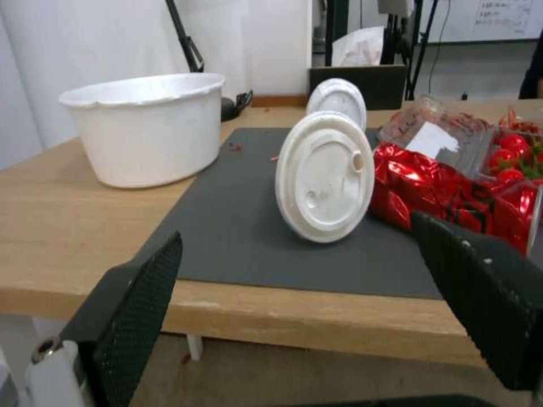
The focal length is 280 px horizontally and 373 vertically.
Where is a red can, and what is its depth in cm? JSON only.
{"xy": [440, 189], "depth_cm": 24.8}
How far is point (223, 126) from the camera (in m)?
0.63
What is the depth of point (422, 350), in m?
0.18
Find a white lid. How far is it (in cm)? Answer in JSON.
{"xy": [324, 176], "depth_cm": 23.4}
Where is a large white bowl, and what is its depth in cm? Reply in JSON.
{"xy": [144, 129], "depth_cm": 33.8}
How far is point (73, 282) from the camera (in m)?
0.24
